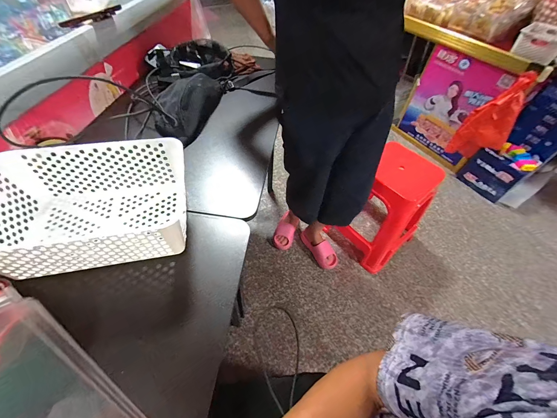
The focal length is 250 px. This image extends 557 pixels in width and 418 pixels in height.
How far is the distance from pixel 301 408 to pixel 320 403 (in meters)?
0.03

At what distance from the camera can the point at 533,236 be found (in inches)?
59.23

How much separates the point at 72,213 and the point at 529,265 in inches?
77.83

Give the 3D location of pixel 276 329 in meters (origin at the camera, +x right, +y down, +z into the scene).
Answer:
(-0.010, 0.512, 1.065)

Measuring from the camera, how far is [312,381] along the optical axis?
532mm

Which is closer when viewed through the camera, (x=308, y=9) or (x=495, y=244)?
(x=308, y=9)

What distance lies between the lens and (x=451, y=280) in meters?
1.27

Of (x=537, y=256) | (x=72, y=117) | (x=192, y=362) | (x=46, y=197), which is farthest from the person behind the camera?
(x=537, y=256)

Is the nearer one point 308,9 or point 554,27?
point 308,9

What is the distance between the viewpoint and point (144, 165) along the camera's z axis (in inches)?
19.86

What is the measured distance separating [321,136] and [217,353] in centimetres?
65.2

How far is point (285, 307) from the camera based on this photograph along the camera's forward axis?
1119mm

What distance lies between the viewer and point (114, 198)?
1.717 feet

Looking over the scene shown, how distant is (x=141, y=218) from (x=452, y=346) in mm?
521

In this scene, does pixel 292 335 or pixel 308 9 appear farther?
pixel 292 335

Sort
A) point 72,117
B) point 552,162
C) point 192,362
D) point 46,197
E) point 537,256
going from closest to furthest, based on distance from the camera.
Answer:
point 192,362 < point 46,197 < point 72,117 < point 537,256 < point 552,162

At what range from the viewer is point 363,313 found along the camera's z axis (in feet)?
3.72

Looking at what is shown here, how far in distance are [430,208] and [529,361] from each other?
61.61 inches

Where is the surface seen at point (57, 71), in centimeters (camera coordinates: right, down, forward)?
(-51.0, -31.8, 58.0)

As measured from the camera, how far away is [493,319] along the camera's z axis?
3.768 feet

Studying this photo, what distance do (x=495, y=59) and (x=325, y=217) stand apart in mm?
1361

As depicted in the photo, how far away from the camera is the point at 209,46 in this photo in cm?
86.4

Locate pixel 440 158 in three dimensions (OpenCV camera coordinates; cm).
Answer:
(120.0, -37.0, 186.0)
